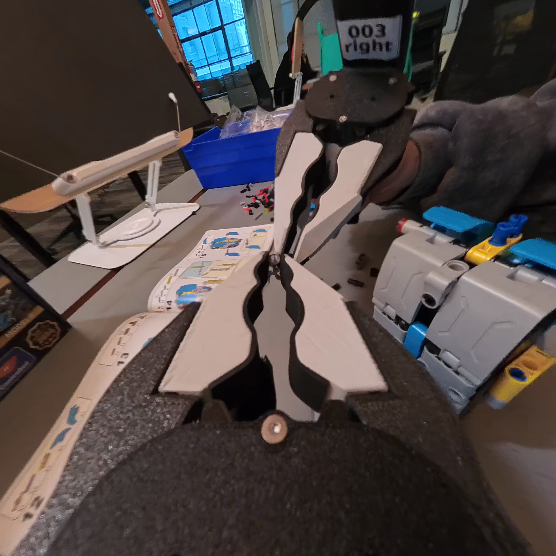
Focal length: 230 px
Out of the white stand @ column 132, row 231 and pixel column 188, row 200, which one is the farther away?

Pixel column 188, row 200

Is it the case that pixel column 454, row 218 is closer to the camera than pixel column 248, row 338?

No

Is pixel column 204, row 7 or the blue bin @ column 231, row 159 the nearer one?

The blue bin @ column 231, row 159

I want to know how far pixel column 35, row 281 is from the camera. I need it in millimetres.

394 mm

